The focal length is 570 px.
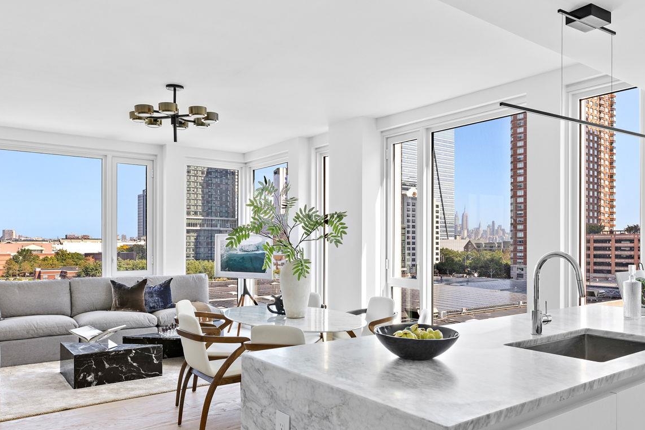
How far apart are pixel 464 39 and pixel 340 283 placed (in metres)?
3.23

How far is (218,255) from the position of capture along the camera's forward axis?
814 cm

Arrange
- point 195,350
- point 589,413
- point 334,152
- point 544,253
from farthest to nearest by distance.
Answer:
point 334,152, point 544,253, point 195,350, point 589,413

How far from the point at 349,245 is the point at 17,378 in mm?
3311

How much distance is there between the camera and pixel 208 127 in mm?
6823

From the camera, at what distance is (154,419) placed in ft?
13.0

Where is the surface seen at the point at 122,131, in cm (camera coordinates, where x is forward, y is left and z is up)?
(703, 233, 97)

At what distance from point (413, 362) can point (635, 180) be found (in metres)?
2.92

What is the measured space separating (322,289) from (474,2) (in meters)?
5.10

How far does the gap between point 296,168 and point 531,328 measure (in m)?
5.10

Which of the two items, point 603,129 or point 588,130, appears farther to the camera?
point 588,130

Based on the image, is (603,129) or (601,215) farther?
(601,215)

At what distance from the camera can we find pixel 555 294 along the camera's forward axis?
169 inches

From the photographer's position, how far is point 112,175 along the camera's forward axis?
25.2ft

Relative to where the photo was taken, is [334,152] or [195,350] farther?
[334,152]

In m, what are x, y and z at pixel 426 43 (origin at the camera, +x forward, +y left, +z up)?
(3.84, -0.70, 1.13)

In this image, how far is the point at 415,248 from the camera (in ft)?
19.0

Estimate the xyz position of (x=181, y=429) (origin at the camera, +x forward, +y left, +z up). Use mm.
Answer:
(3754, 914, -1412)

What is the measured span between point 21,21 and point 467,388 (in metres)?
3.44

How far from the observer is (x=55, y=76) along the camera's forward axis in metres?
4.81

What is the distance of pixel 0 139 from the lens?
6.98 metres

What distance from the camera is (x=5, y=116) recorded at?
6322 millimetres

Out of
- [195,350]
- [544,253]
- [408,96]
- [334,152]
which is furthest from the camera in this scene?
[334,152]
